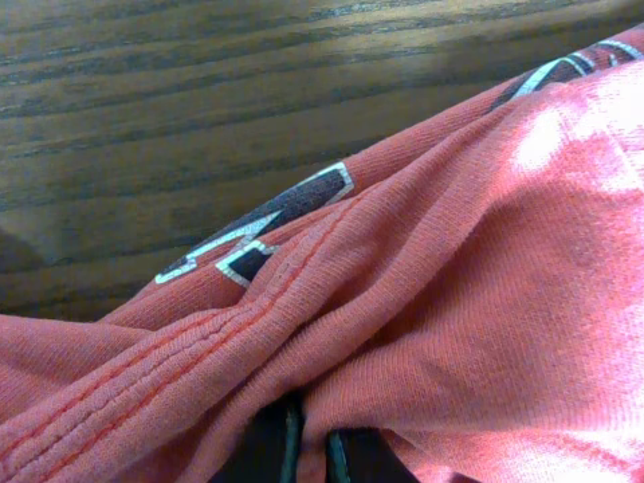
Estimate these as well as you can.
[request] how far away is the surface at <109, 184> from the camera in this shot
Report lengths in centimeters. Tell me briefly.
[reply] Approximately 9.2cm.
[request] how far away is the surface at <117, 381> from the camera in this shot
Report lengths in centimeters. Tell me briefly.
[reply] Approximately 7.3cm.
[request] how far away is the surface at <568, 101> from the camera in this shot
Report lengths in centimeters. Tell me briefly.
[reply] Approximately 7.4cm.
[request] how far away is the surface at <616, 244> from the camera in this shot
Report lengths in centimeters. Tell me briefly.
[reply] Approximately 7.0cm.
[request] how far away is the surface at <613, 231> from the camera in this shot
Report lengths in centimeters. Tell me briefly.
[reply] Approximately 7.0cm.
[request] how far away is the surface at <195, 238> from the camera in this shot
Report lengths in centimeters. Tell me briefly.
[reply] Approximately 9.5cm.
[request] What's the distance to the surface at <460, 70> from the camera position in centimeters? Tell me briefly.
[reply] 10.2cm, roughly.
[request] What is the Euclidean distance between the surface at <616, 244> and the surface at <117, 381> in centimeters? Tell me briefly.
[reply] About 8.5cm apart.
